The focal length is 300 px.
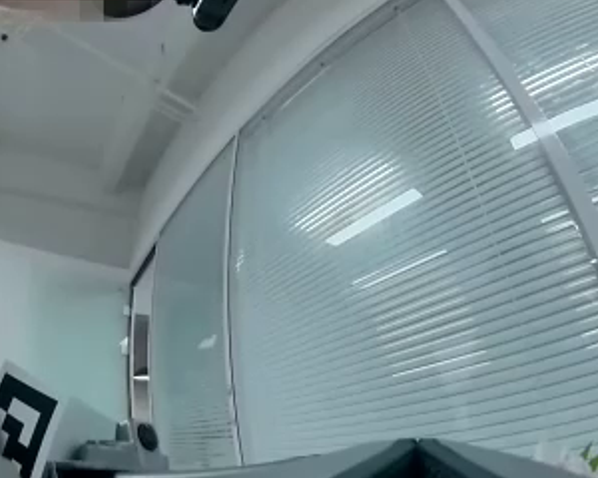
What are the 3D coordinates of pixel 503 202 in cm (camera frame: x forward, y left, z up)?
(47.2, -36.4, 8.3)

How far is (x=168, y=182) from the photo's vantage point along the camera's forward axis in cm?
233.7

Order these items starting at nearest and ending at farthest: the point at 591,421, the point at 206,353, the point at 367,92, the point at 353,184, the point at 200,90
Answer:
the point at 591,421 < the point at 353,184 < the point at 367,92 < the point at 206,353 < the point at 200,90

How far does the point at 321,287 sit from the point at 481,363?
43.4cm

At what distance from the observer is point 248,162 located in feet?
4.44

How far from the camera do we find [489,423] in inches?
14.38

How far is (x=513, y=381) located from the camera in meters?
0.36

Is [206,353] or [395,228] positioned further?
[206,353]

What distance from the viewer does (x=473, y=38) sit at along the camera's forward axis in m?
0.65

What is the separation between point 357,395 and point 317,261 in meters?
0.35

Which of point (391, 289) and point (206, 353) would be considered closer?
point (391, 289)

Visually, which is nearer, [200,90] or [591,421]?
[591,421]

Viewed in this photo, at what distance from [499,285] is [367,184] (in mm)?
427

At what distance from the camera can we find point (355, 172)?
2.662 feet

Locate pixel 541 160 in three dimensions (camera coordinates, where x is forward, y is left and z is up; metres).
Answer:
(0.435, -0.423, 0.168)

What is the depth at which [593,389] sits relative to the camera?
259mm

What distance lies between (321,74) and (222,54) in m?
1.39

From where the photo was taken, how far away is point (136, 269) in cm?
246.6

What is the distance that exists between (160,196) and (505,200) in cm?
241.9

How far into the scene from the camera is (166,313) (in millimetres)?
1606

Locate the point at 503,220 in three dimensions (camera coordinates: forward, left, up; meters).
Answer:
(0.462, -0.359, 0.047)

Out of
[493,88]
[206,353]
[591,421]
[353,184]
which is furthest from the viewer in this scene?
[206,353]

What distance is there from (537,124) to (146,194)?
318.0 cm
